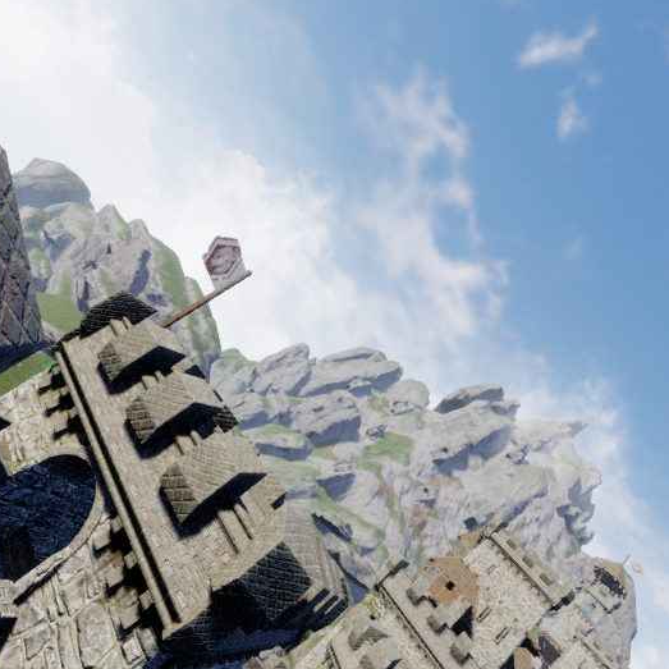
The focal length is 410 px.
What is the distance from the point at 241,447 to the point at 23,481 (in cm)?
676

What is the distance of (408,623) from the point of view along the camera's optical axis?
44128 mm

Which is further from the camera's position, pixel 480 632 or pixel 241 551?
pixel 480 632

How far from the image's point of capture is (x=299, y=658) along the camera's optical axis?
44.5 m

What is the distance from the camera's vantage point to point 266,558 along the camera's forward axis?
8972 millimetres

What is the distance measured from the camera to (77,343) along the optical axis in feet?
44.7

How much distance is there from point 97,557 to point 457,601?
55.5 m

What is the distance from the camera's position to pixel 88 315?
45.1 feet

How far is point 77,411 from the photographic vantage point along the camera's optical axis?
12215 mm

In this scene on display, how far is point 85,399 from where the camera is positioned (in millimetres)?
12306

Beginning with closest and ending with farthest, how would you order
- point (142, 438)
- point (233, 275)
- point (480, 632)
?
point (142, 438)
point (233, 275)
point (480, 632)

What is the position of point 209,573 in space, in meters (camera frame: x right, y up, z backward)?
(-2.89, -5.42, -9.35)

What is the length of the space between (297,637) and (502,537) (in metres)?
50.3

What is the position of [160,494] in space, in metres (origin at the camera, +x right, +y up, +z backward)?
(-4.52, -4.10, -10.46)

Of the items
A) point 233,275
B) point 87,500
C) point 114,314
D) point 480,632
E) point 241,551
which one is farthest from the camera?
point 480,632

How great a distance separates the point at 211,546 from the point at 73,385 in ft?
23.6

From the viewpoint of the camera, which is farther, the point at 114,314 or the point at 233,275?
the point at 233,275

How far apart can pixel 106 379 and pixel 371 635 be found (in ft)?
88.6

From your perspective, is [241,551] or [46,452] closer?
[241,551]

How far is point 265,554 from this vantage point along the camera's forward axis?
8.98 m

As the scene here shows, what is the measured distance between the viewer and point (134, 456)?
11.1 meters

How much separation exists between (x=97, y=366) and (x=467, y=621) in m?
59.2

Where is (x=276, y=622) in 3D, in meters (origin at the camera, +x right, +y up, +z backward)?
(-1.52, -7.30, -10.60)
